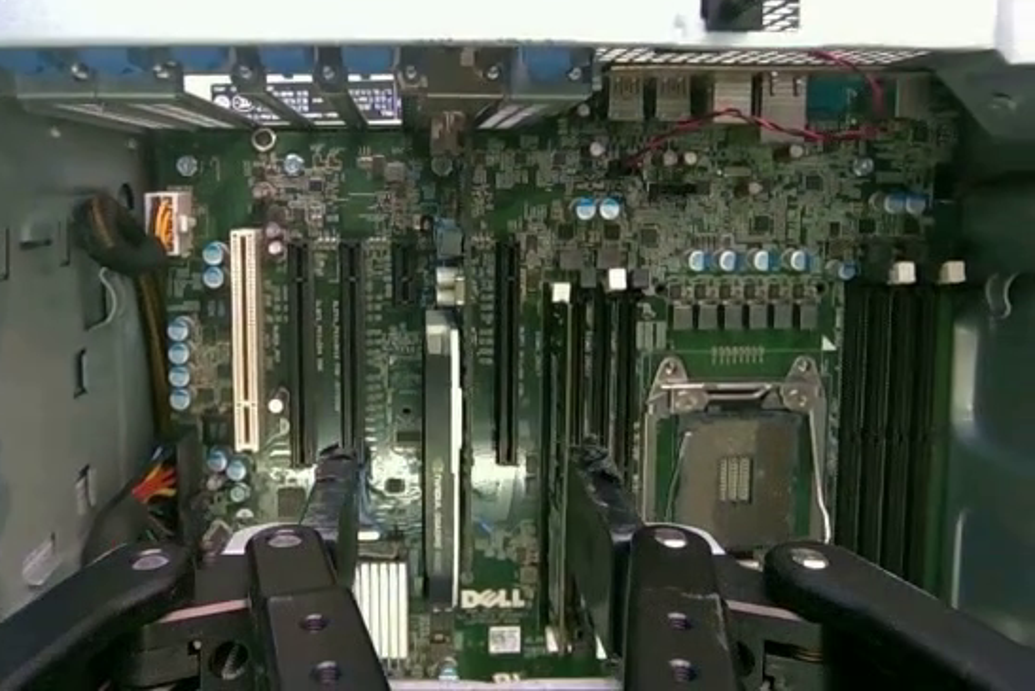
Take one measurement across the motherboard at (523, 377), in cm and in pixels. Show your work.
Physical size: about 27.3 cm
Endpoints: (170, 403), (844, 355)
Size in the image = sqrt((844 - 170)^2 + (403 - 355)^2) = 676 px
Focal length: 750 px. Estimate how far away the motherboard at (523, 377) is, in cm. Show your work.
Distance = focal length * physical size / size in the image = 750 * 27.3 / 676 = 30.3 cm
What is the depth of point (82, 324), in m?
0.24
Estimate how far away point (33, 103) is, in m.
0.19
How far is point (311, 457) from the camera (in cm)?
29.9
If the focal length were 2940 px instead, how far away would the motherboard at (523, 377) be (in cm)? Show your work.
Distance = focal length * physical size / size in the image = 2940 * 27.3 / 676 = 118.7 cm
